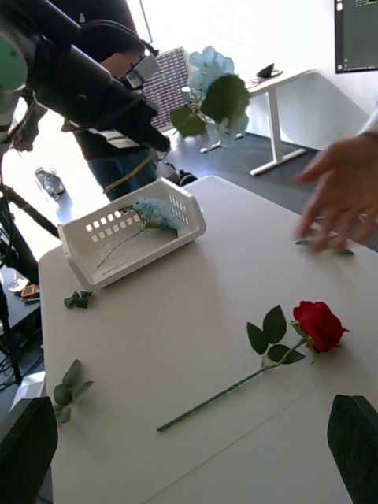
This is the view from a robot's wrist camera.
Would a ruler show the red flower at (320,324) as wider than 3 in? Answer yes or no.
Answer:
No
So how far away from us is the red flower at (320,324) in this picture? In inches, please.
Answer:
19 in
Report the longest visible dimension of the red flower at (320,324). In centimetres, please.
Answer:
9 cm
